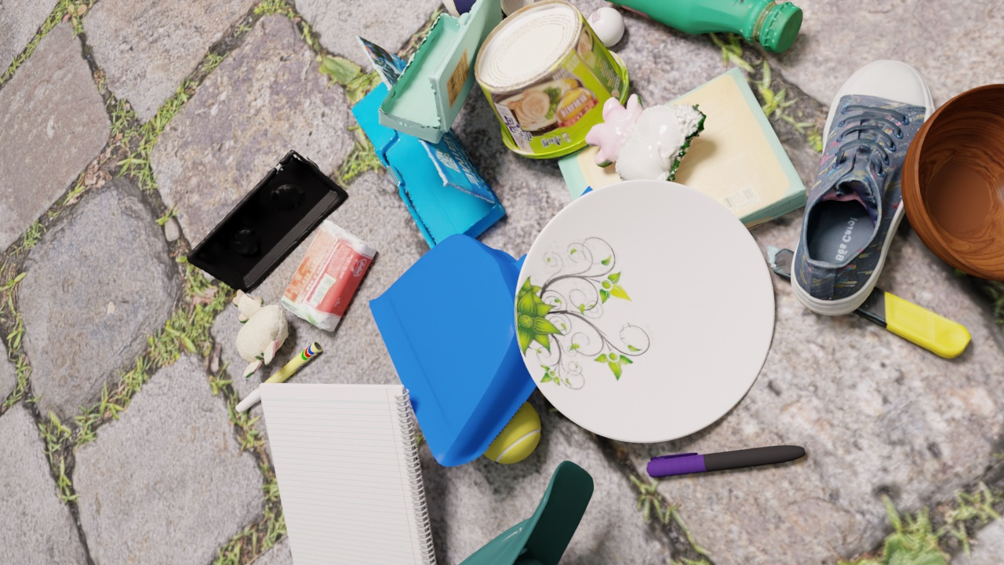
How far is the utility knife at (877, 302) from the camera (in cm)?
60.5
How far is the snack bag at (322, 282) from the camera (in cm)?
84.7
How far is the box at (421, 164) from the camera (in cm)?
79.3
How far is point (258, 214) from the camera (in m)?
0.860
